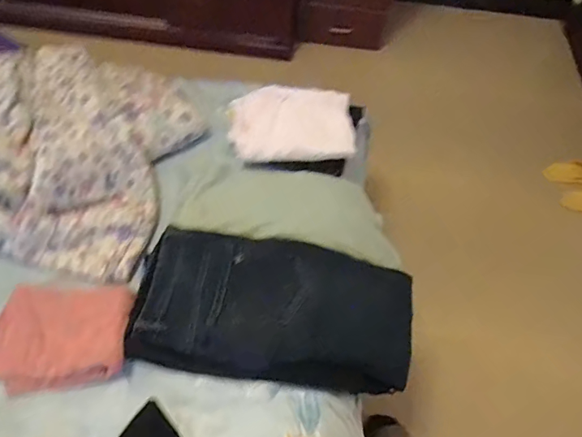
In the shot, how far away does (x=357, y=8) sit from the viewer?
1.899 meters

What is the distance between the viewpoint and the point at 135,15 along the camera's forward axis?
191.4 centimetres

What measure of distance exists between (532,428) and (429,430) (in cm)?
24.3

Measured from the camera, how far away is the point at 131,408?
0.800 meters

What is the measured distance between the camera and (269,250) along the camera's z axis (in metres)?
0.867

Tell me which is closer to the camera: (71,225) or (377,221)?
(71,225)

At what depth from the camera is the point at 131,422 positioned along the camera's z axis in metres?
0.791

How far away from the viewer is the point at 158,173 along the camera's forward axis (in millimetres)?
1071

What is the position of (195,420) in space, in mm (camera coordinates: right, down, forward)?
(-165, 347, 791)

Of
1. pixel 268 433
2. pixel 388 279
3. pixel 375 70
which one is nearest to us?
pixel 268 433

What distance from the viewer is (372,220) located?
3.503ft

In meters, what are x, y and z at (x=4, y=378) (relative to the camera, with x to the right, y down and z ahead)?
(-0.502, 0.280, 0.805)

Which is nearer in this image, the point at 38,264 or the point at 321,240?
the point at 38,264

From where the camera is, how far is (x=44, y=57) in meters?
1.150

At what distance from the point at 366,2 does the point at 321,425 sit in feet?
5.491

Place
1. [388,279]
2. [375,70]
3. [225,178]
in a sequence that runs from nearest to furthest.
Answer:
[388,279] → [225,178] → [375,70]

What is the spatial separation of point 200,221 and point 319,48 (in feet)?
4.452

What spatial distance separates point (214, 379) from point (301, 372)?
0.156 m

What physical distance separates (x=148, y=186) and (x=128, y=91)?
27.5cm

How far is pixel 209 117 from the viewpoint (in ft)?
3.684

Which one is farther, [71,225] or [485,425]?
[485,425]

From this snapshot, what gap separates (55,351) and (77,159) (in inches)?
14.95

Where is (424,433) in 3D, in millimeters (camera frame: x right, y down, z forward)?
(346, 555, 1186)
